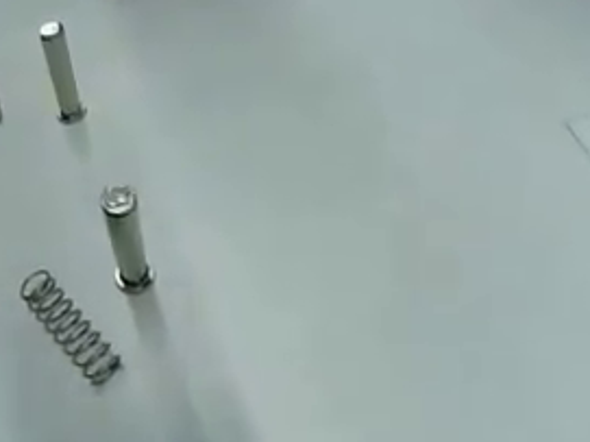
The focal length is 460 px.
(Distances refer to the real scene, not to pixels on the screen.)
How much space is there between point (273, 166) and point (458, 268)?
107mm

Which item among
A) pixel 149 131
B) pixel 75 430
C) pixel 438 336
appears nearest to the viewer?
pixel 75 430

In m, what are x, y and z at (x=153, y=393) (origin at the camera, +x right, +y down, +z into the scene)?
(-0.053, 0.066, 0.161)

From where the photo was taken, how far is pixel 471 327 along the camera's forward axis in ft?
0.68

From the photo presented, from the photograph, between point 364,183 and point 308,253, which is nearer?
point 308,253

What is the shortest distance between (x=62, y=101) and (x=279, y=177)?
0.12 metres

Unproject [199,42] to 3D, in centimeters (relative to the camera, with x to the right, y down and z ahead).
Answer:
(-5.7, -11.6, 27.8)

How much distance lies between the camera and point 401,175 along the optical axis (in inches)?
9.80

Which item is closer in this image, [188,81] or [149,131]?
[149,131]

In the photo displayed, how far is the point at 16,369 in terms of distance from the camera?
0.498 feet

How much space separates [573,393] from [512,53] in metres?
0.29

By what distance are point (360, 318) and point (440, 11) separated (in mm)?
310

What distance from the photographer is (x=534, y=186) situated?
0.27 meters

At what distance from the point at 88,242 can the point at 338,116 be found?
15.5 cm

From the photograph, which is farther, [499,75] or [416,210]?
[499,75]

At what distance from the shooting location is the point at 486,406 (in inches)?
7.41

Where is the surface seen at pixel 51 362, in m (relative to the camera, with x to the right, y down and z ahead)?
(-0.095, 0.056, 0.157)

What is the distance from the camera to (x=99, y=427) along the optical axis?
0.15 metres

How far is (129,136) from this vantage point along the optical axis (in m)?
0.23

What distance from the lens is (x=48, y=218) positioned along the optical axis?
191mm

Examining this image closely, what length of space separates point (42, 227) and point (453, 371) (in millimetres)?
200

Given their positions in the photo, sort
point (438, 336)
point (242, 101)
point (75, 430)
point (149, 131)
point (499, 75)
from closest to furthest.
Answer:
point (75, 430) → point (438, 336) → point (149, 131) → point (242, 101) → point (499, 75)

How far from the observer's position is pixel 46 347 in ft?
0.52
